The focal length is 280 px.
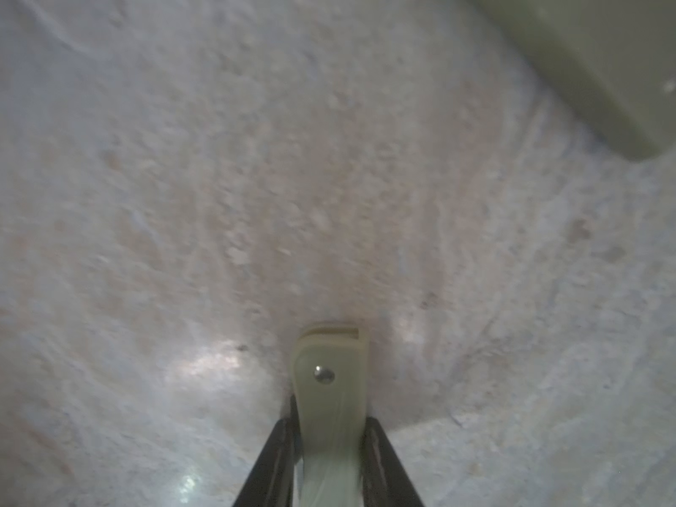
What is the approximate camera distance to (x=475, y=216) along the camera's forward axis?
0.08 meters

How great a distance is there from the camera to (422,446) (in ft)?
0.33

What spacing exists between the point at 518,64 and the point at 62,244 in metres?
0.12

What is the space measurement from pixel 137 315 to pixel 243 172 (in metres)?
0.05

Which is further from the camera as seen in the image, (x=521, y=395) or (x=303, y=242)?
(x=521, y=395)

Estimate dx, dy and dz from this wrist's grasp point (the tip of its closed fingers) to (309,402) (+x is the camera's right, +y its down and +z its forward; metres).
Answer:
(-0.005, -0.015, -0.013)

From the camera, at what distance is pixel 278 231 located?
0.243 ft

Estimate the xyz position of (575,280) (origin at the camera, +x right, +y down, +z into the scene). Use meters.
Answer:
(0.068, 0.007, 0.084)

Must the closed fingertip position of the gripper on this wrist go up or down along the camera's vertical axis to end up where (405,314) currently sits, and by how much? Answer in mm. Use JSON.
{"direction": "up", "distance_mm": 38}

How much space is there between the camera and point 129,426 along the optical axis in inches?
3.52

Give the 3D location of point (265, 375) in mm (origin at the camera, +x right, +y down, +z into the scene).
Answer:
(-23, 36, 87)

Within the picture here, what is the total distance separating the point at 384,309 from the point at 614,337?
0.07m

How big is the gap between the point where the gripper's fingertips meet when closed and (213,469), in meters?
0.04

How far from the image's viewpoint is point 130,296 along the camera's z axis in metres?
0.08

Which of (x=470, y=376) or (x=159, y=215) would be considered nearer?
(x=159, y=215)

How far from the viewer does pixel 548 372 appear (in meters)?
0.09

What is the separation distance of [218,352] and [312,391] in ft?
0.10

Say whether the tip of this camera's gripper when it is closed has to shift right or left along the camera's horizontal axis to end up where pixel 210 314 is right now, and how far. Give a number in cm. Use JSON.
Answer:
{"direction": "left", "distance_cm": 3.3}

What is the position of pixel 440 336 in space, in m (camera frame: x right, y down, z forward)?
(0.031, 0.024, 0.087)

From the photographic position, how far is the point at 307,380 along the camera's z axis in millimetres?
79

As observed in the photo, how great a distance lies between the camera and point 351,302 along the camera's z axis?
0.267 ft

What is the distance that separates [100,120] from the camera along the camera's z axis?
0.06 metres

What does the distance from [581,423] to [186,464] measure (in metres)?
0.14

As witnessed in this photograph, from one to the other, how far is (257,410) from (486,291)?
7.9 cm

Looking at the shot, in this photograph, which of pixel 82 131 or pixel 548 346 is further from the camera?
pixel 548 346
